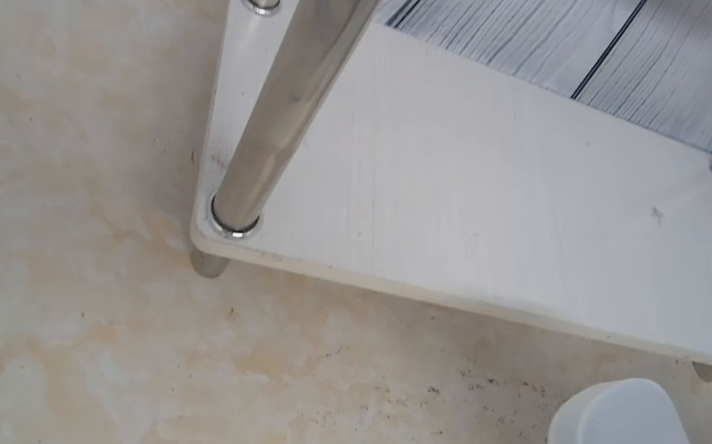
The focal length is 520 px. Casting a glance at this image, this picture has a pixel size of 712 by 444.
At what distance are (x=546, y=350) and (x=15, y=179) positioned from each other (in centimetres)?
34.6

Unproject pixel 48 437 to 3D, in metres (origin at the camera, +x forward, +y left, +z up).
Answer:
(0.219, 0.141, -0.092)

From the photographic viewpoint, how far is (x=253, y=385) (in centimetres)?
27.2

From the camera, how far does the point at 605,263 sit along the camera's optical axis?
1.101ft

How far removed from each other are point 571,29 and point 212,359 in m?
0.460

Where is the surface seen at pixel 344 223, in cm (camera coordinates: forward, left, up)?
(25.8, 0.7, -0.1)

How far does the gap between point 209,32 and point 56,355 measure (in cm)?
21.3

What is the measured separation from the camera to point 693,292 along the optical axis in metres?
0.365

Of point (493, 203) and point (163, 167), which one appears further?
point (493, 203)

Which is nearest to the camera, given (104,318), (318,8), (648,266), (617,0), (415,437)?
(318,8)

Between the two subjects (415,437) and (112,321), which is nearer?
(112,321)

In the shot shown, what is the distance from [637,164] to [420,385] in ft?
0.697

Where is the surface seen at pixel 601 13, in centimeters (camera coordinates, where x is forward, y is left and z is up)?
(53.1, -22.8, 18.6)

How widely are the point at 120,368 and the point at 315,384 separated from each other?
4.10 inches

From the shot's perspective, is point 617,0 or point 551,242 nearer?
point 551,242

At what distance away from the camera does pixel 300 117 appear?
19.6 cm

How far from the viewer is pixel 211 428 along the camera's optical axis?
25.4 cm

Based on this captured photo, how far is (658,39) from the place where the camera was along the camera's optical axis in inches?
22.16

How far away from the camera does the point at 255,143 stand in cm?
21.3

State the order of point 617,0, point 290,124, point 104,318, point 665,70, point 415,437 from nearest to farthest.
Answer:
point 290,124 → point 104,318 → point 415,437 → point 617,0 → point 665,70

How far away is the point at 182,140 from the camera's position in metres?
0.302

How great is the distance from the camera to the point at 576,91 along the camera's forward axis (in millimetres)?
578

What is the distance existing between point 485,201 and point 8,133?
0.264 metres
